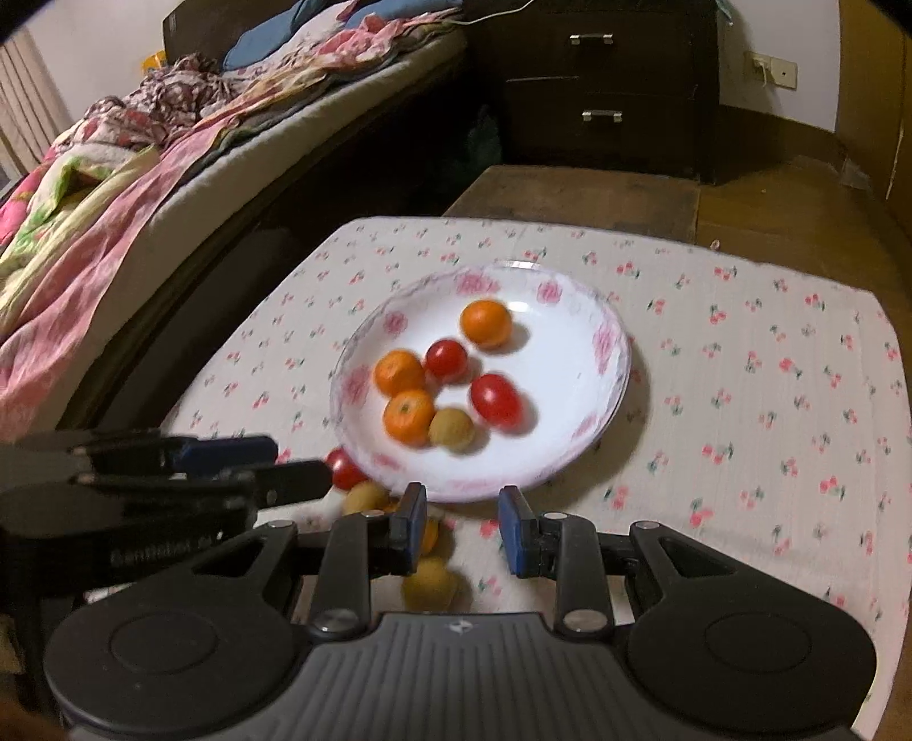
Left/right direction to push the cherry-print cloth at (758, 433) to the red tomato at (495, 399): left.
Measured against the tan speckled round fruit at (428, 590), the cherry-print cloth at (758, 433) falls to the right in the image.
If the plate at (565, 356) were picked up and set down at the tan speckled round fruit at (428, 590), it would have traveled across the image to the left.
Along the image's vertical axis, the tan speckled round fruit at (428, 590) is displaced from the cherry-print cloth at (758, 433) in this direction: down.
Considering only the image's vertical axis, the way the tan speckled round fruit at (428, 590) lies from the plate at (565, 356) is down.
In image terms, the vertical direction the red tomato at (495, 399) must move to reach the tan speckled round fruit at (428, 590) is down.
